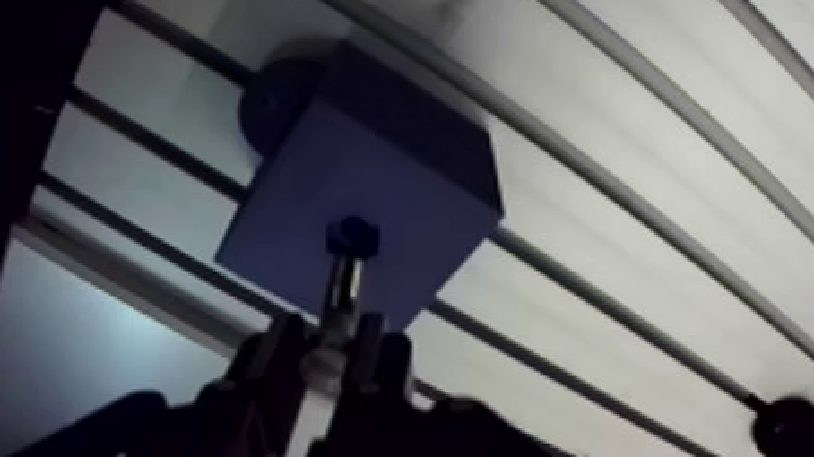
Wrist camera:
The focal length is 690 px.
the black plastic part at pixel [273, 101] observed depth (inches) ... 10.5
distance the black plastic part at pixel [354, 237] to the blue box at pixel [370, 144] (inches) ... 1.4
